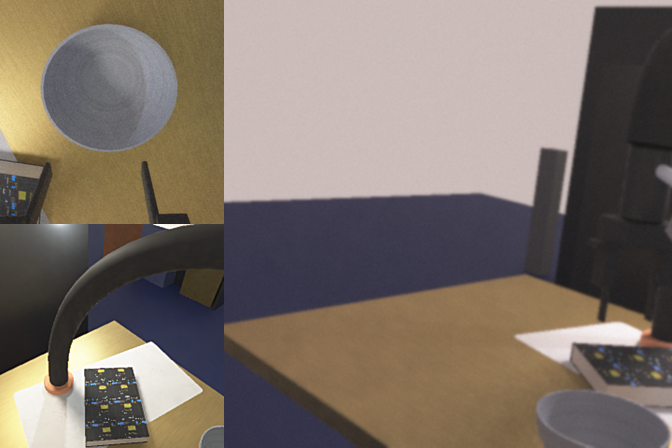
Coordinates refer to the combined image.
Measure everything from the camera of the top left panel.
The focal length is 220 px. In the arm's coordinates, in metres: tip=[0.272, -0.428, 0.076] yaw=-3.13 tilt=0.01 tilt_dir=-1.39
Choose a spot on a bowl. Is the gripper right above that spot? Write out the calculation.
Bowl: at (109, 87)
Going straight down, the gripper lands at: (103, 80)
Offset right in the picture ≈ 0.007 m
Offset up in the picture ≈ -0.011 m
Picture right, in the arm's axes = (cos(yaw), sin(yaw)) = (cos(-3.13), sin(-3.13)) = (-1.000, -0.012)
Picture up, in the arm's axes = (-sin(yaw), cos(yaw)) = (0.012, -1.000)
Move = offset right × picture right + offset up × picture up = 0.007 × (-1.000, -0.012) + (-0.011) × (0.012, -1.000) = (-0.007, 0.011) m
Goal = tip + move = (0.272, -0.428) + (-0.007, 0.011) = (0.265, -0.417) m
Distance to move = √((-0.007)² + 0.011²) = 0.013 m
Lined up (within 0.02 m)? 0.013 < 0.02, so yes
